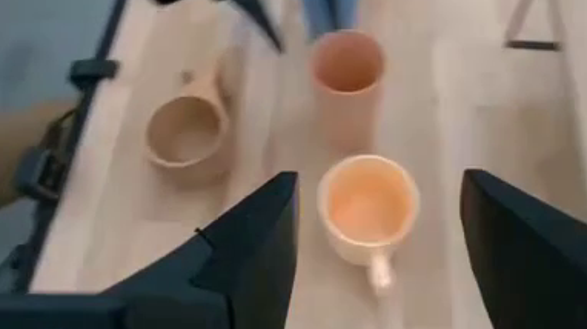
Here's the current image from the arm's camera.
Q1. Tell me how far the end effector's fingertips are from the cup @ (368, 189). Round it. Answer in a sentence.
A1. From the fingertips, the distance to the cup @ (368, 189) comes to 39 cm.

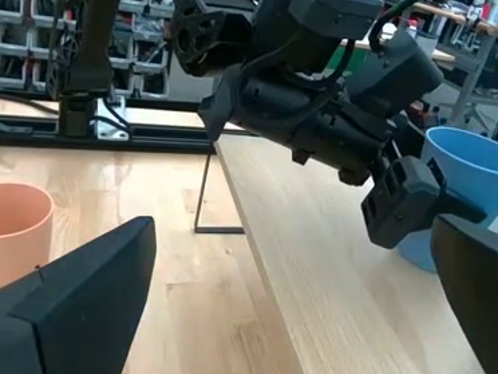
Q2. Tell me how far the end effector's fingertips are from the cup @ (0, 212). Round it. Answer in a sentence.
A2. From the fingertips, the distance to the cup @ (0, 212) comes to 35 cm.

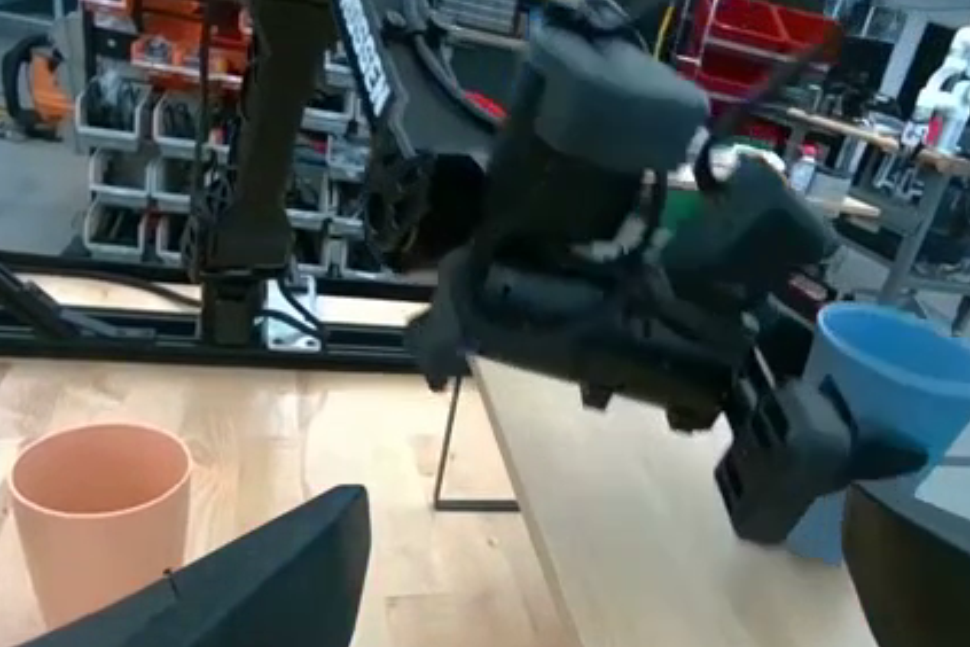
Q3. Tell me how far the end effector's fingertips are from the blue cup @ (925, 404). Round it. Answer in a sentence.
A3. From the fingertips, the distance to the blue cup @ (925, 404) comes to 23 cm.

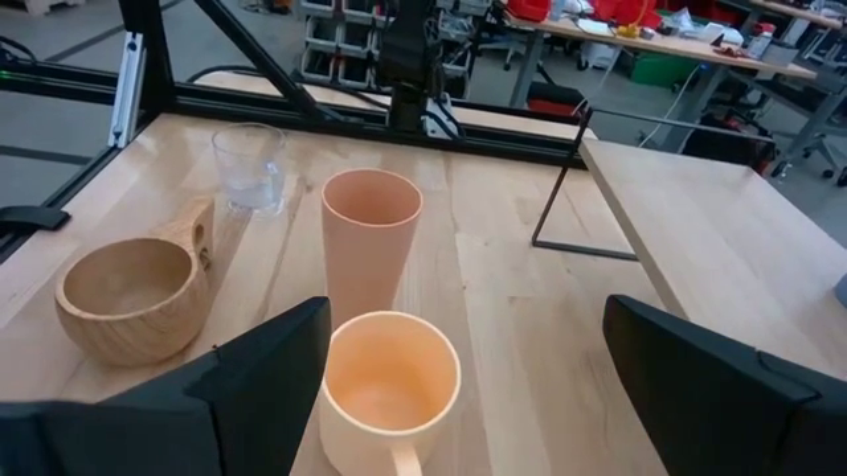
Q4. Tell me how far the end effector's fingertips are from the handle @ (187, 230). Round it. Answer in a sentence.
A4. From the fingertips, the distance to the handle @ (187, 230) comes to 32 cm.

